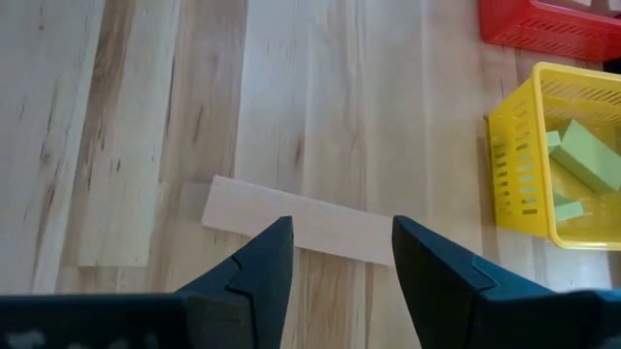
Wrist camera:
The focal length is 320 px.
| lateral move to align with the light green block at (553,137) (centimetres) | right 15.8 |
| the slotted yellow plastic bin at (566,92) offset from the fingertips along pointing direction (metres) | 0.132 |
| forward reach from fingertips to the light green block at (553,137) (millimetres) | 120 |
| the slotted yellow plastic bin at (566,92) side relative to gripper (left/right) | right |
